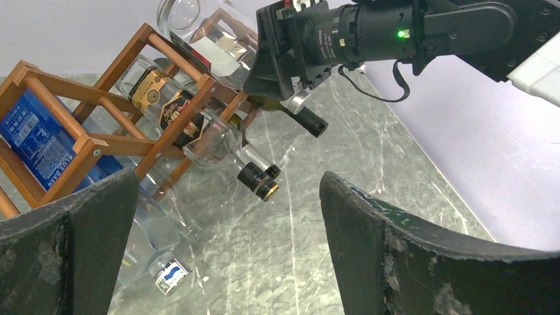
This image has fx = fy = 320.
1. Which word, left or right, makes 'the blue label located at (37, 139) is not to the ___ of the gripper' false from the camera's view?
left
2. If a bug swapped left and right in a detector, which object would it wrongly call the left one, the blue label located at (37, 139) or the gold-and-black label located at (175, 111)?
the gold-and-black label
